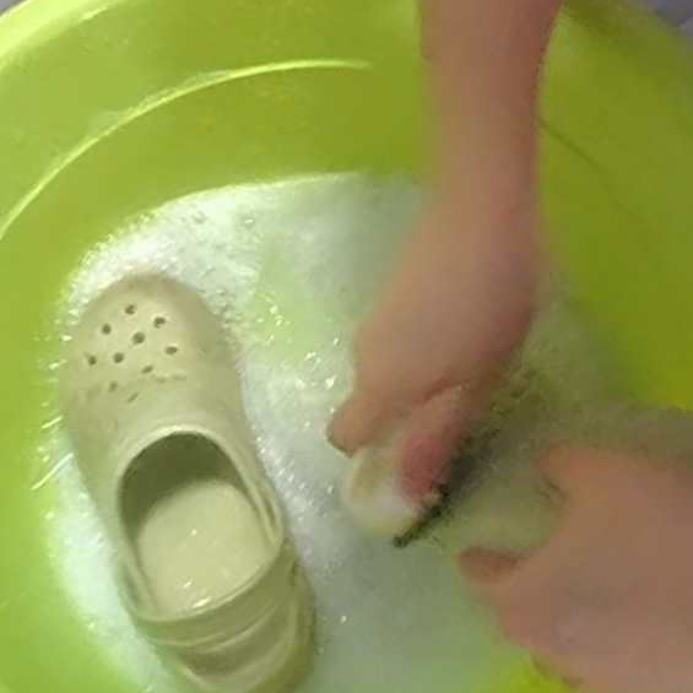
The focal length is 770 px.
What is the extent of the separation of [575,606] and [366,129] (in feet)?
1.086

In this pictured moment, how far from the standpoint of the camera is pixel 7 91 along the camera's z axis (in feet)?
1.340

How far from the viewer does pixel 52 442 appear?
0.483 m

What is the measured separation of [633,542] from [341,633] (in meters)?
0.228

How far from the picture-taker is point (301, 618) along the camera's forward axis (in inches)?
15.90

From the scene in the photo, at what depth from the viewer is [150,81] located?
1.471 ft

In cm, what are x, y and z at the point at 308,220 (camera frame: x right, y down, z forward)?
(-2.5, -8.5, 52.0)

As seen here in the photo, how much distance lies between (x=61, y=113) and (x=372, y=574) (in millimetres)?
311

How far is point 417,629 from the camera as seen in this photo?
0.414 metres

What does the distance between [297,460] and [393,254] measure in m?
0.148

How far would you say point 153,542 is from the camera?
449 millimetres

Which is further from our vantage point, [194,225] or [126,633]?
[194,225]

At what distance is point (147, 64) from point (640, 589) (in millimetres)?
373

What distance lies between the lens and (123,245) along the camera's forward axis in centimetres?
50.5

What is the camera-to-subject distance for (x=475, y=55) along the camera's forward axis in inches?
11.99

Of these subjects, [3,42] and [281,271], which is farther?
[281,271]

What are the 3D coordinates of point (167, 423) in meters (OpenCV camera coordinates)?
(-0.092, 0.040, 0.399)

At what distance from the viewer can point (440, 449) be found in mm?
318

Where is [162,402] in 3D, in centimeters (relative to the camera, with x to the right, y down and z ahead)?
(-9.9, 3.0, 41.6)

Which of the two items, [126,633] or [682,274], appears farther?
[126,633]

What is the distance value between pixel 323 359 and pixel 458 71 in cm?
22.7

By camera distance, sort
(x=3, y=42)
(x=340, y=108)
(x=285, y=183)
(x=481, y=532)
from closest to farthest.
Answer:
1. (x=481, y=532)
2. (x=3, y=42)
3. (x=340, y=108)
4. (x=285, y=183)

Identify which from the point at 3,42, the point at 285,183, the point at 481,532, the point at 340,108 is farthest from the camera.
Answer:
the point at 285,183
